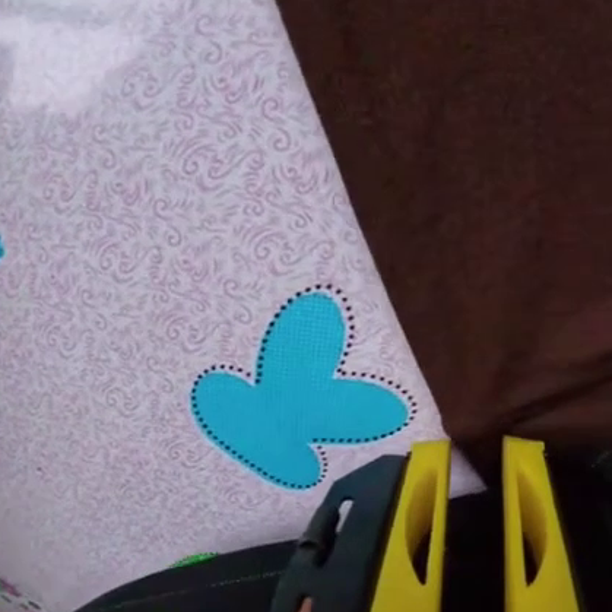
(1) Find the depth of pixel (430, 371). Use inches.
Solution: 6.4 in
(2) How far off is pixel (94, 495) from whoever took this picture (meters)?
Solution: 0.230 m
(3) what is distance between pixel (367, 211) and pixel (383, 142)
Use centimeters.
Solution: 2.4 cm
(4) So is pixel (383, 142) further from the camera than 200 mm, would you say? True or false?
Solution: false
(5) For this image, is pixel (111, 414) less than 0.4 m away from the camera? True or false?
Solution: true
